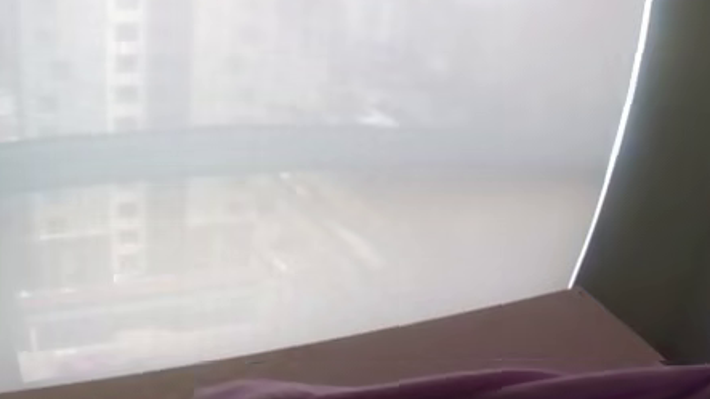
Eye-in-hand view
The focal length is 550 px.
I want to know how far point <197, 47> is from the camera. approximately 69.8 centimeters
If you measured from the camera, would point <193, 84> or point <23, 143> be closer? point <23, 143>
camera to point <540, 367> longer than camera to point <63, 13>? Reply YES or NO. YES
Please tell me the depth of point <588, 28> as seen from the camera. approximately 103.6 centimeters
